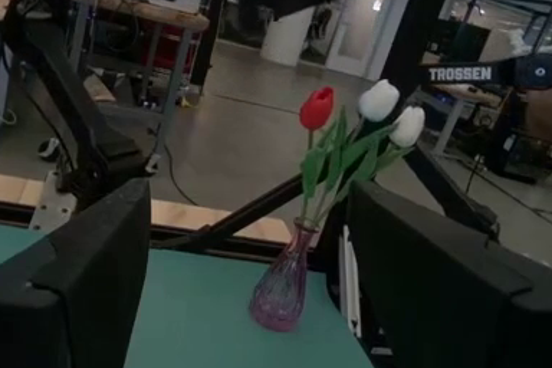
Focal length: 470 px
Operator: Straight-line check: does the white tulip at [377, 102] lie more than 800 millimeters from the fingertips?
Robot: no
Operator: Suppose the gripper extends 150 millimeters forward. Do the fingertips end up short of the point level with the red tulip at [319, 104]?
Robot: yes
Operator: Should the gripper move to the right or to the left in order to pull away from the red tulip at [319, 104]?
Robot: left
